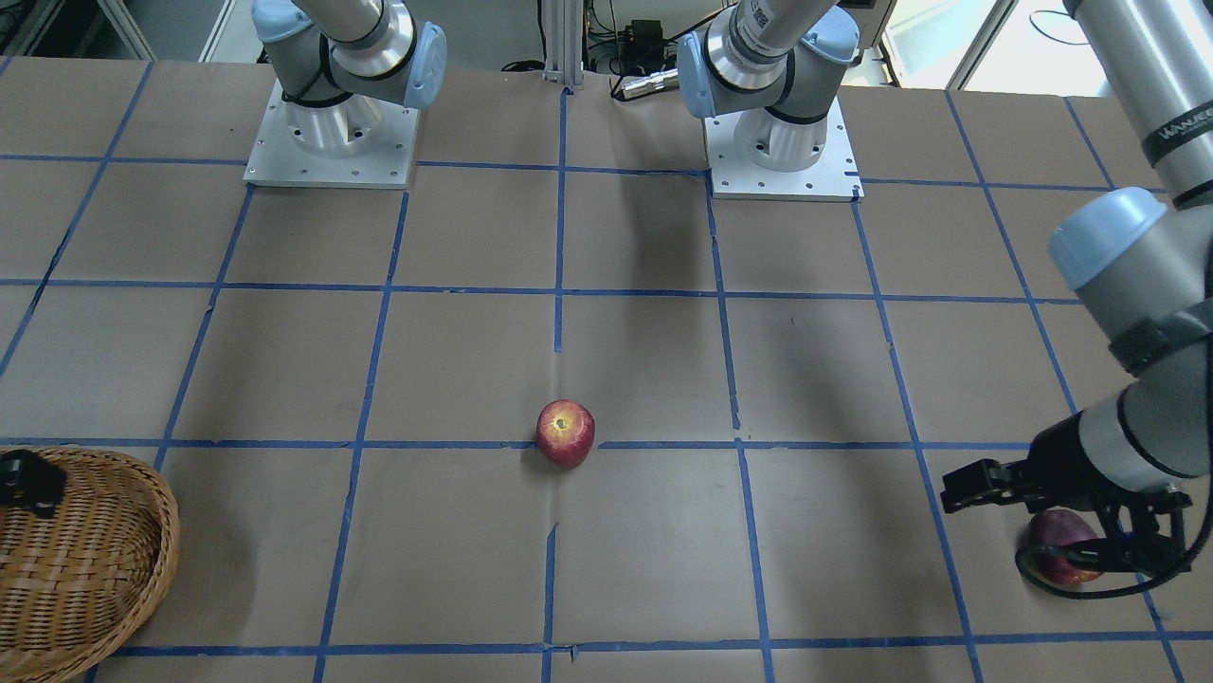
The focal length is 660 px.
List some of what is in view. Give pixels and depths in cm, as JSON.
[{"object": "silver cylindrical connector", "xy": [662, 80], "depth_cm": 117.4}, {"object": "black power adapter", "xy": [642, 44], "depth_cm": 222.0}]
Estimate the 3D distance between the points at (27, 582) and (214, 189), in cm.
59.6
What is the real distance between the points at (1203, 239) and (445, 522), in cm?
74.9
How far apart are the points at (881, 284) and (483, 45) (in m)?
1.806
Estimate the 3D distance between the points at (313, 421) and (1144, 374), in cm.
85.5
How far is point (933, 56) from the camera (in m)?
2.526
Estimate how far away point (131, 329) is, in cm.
90.5
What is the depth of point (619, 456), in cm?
84.9
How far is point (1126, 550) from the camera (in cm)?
48.4
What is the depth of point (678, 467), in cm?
84.5
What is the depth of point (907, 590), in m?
0.780
